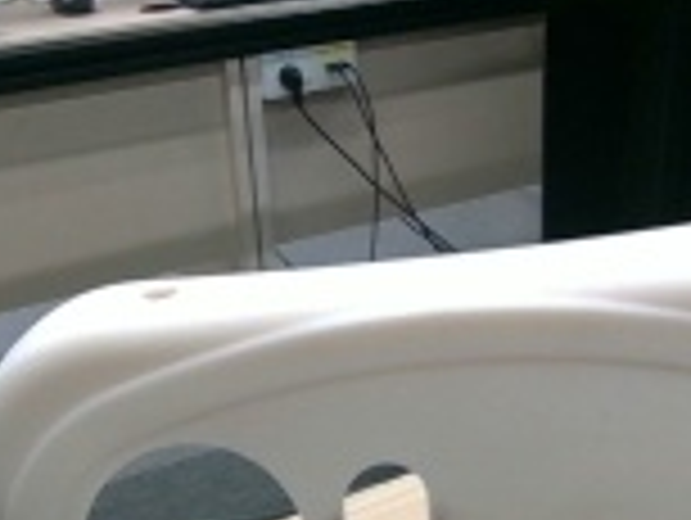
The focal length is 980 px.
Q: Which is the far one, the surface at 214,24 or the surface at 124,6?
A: Probably the surface at 124,6.
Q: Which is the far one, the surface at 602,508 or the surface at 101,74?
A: Probably the surface at 101,74.
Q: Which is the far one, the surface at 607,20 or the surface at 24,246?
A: Probably the surface at 24,246.
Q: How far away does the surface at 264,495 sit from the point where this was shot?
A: Roughly 1.65 m from the viewpoint.
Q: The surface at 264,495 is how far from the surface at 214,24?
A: Best guess: 0.86 m.
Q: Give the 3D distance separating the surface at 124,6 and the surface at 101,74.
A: Around 0.69 m.
